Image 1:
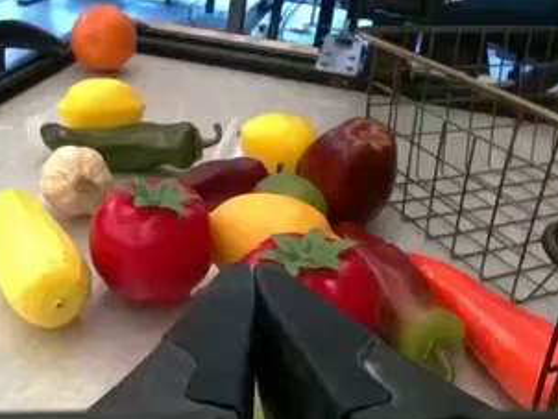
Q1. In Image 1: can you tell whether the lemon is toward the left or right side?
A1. Left

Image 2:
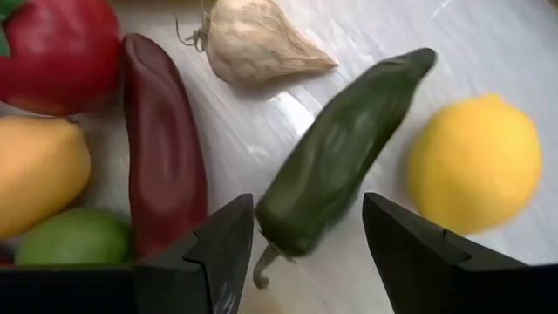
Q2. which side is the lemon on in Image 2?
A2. Right

